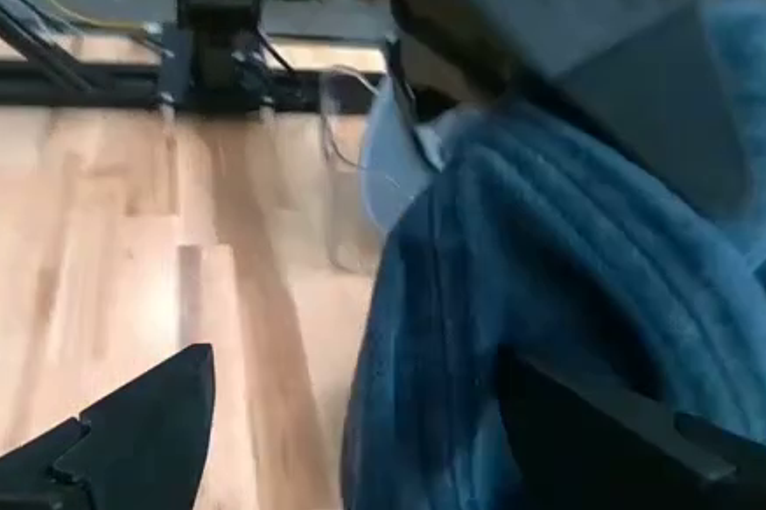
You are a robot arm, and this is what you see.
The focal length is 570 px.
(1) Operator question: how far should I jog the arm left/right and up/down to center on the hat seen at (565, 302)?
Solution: 3.5 centimeters to the right; 1.4 centimeters up
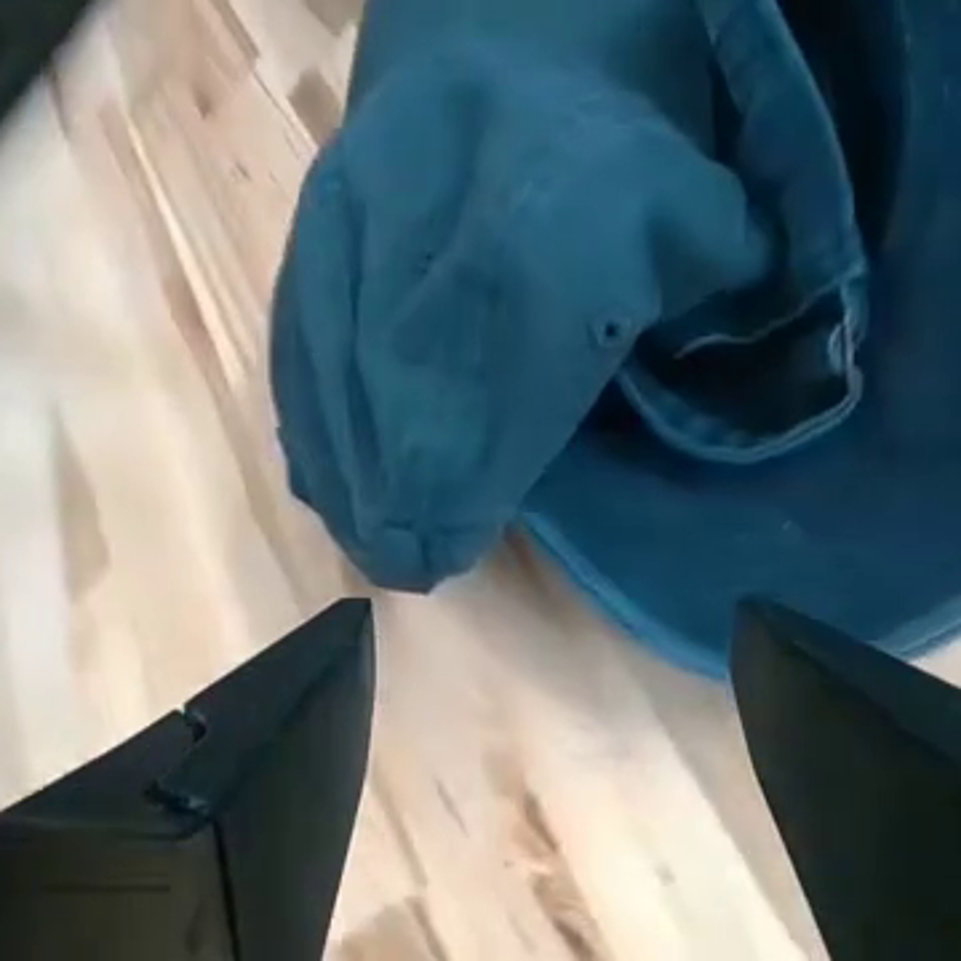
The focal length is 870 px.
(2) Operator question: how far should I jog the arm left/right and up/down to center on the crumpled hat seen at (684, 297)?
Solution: 3.4 centimeters to the right; 2.6 centimeters up
